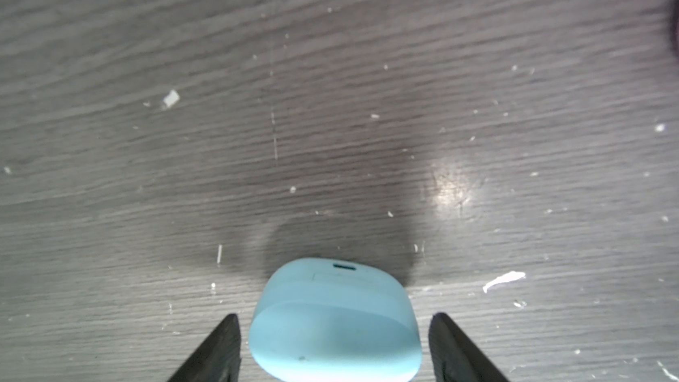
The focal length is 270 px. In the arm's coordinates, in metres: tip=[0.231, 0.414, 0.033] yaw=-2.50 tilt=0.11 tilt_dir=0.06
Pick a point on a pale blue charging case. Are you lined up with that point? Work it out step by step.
Pale blue charging case: at (336, 325)
Spot straight below the gripper: (342, 326)
Gap right in the image ≈ -0.002 m
Gap up in the image ≈ 0.008 m
Image right, in the arm's axes = (cos(yaw), sin(yaw)) = (cos(-2.50), sin(-2.50)) = (-0.801, -0.598)
Image up, in the arm's axes = (-sin(yaw), cos(yaw)) = (0.598, -0.801)
Move = gap right × image right + gap up × image up = -0.002 × (-0.801, -0.598) + 0.008 × (0.598, -0.801) = (0.006, -0.005) m
Target = tip + move = (0.231, 0.414) + (0.006, -0.005) = (0.237, 0.409) m
Distance to move = √(0.006² + (-0.005)²) = 0.008 m
Lined up (within 0.02 m)? 0.008 < 0.02, so yes
